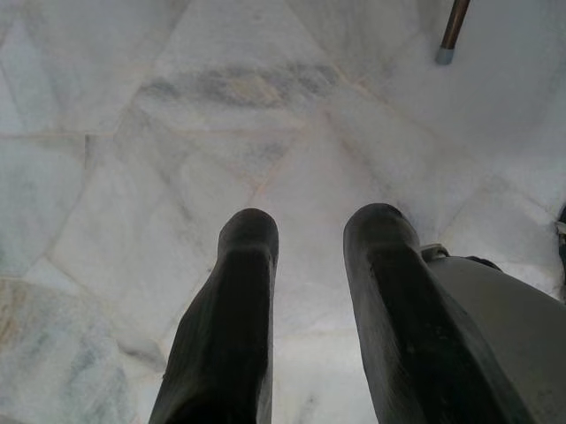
Prompt: how far away is the spot at (552,169) from the camera in this shot
(a) 22 in
(b) 31 in
(c) 16 in
Response: a

Prompt: Please verify whether the lens is less than 20 in from the pale marble floor at (132,132).
(a) No
(b) Yes
Response: a

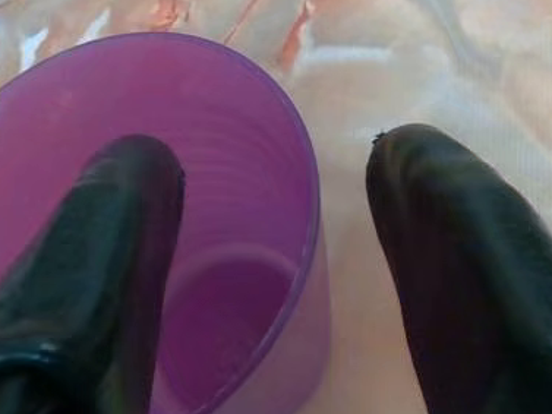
Prompt: how far away is the spot at (513,41) from the camera in this shot
(a) 2 in
(b) 7 in
(c) 4 in
(d) 13 in
Response: b

Prompt: Please verify whether the lens is less than 2 in from the spot at (482,170).
(a) No
(b) Yes
Response: a

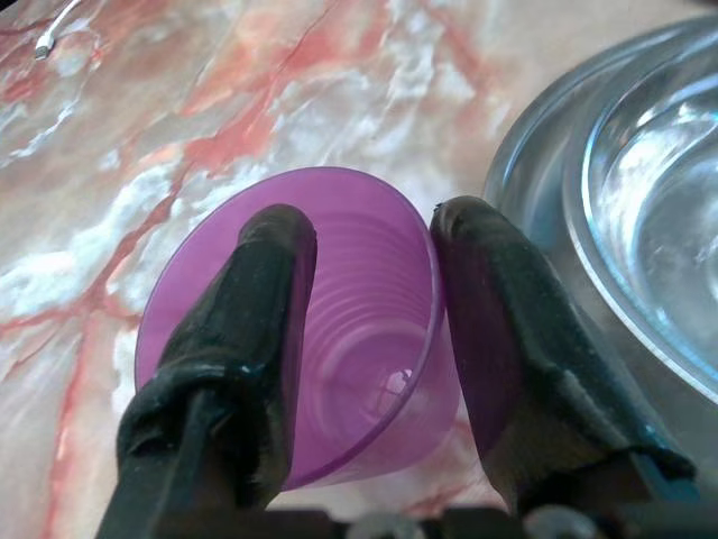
Prompt: how far away is the translucent purple plastic cup at (359,338) from the camera in this shot
(a) 24 in
(b) 16 in
(c) 7 in
(d) 11 in
Response: c

Prompt: Please verify whether the lens is less than 5 in from the spot at (88,517).
(a) No
(b) Yes
Response: a

